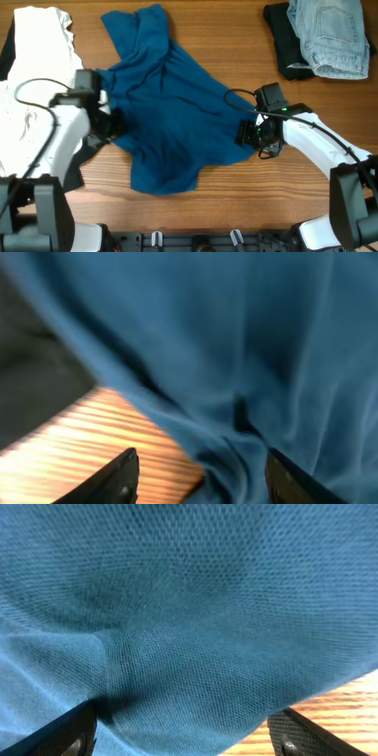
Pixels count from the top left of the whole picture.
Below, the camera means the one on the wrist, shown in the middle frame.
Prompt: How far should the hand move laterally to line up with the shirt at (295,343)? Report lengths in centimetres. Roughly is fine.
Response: 6 right

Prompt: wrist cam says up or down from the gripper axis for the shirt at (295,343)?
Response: up

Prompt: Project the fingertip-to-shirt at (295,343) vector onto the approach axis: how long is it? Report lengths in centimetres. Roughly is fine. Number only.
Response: 7

